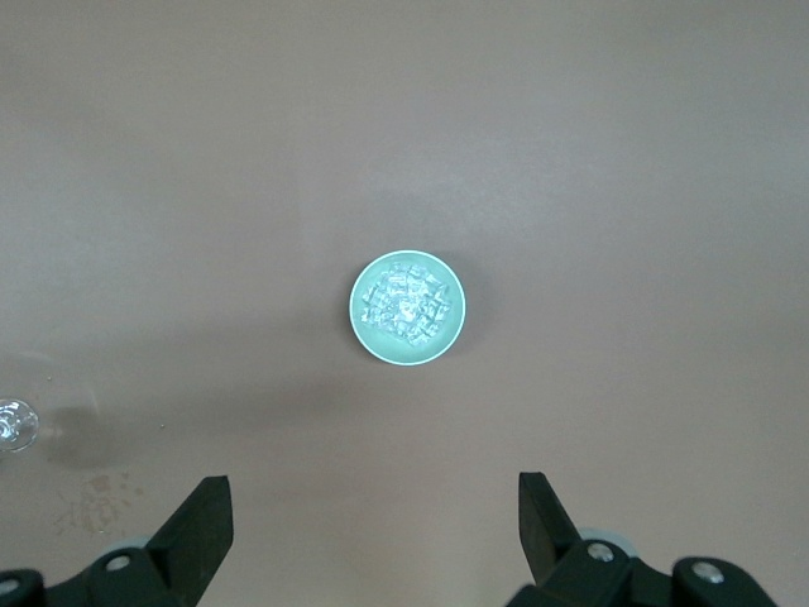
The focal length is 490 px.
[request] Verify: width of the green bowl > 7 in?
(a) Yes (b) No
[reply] b
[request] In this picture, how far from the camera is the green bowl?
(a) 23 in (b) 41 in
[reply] a
